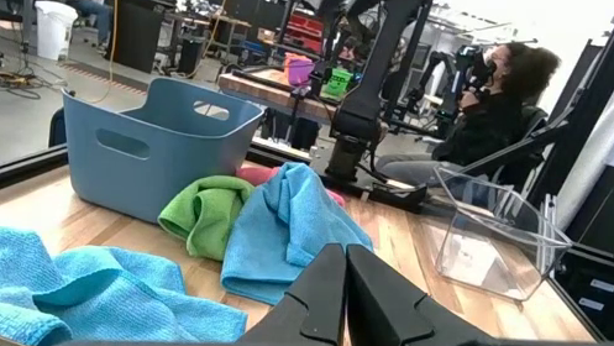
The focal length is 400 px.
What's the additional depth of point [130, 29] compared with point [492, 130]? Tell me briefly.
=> Around 3.195 m deeper.
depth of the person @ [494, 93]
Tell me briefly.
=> Looks like 2.154 m.
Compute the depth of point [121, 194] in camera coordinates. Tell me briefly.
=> 0.442 m from the camera.
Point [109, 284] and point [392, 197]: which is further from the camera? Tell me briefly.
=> Looks like point [392, 197].
